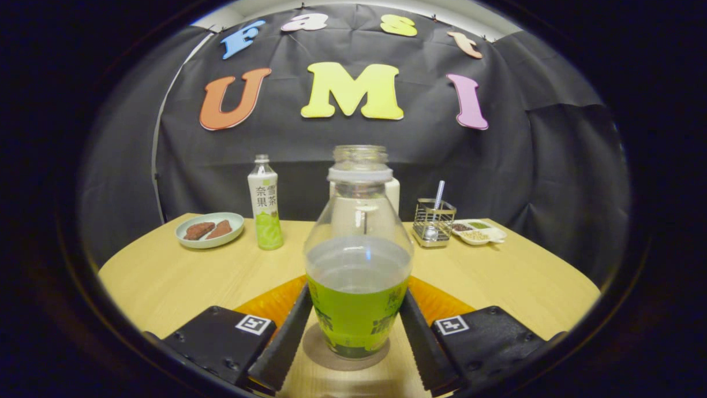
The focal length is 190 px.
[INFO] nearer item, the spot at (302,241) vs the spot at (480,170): The spot at (302,241)
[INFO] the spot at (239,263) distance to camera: 29.1 cm
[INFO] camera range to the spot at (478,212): 64.0 cm
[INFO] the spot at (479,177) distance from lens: 60.8 cm
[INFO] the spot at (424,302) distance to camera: 9.3 cm
